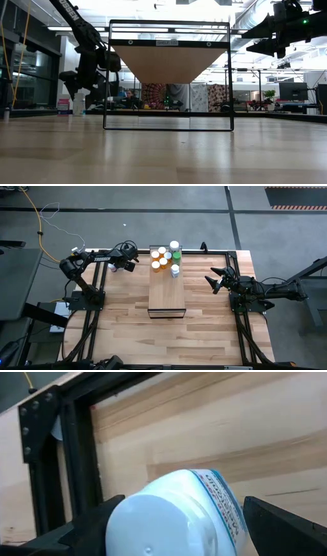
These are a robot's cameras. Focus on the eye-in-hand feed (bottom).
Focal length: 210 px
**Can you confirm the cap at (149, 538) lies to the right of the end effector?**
no

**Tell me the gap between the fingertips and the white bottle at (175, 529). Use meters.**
0.047 m

